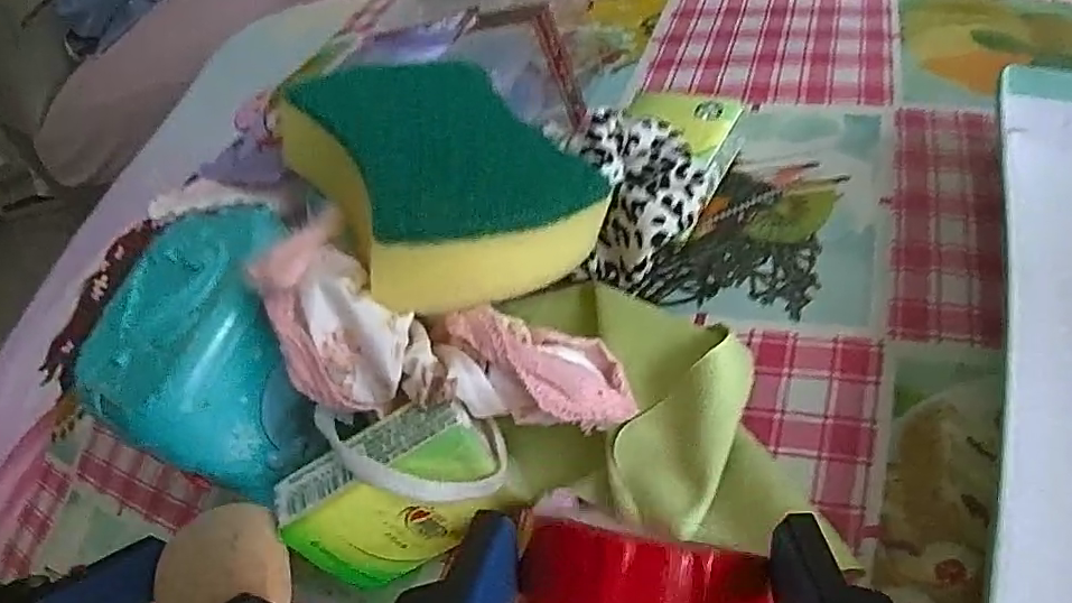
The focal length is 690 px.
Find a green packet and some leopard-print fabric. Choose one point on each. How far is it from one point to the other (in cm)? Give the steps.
Green packet: pixel (378, 498), depth ≈ 17.1 cm
Leopard-print fabric: pixel (648, 195), depth ≈ 21.1 cm
Difference across the image ≈ 11.3 cm
Depth difference = 21.1 - 17.1 = 4.0 cm
Total distance = sqrt(difference across the image^2 + depth difference^2) = sqrt(11.3^2 + 4.0^2) = 12.0 cm
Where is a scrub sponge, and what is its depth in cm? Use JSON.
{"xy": [445, 183], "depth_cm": 17.3}
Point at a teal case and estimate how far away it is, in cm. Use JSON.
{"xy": [198, 364], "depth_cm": 16.1}
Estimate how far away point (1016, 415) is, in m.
0.179
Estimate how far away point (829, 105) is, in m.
0.280
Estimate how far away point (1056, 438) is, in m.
0.170
